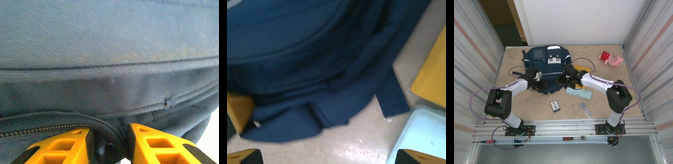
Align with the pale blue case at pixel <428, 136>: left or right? right
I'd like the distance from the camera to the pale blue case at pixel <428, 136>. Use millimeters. about 121 millimetres
